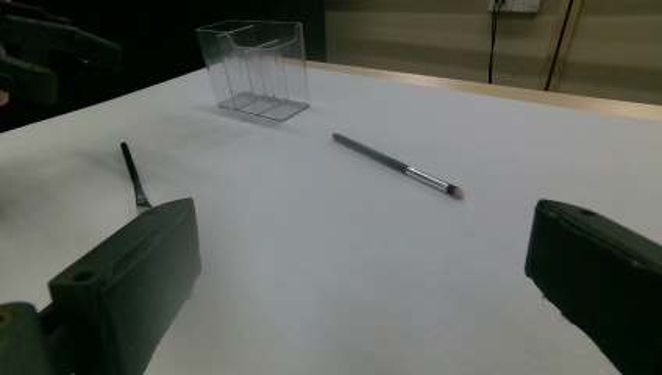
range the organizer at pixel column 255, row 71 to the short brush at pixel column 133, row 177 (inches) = 7
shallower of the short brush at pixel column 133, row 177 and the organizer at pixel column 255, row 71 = short brush
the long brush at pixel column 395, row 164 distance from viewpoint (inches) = 12
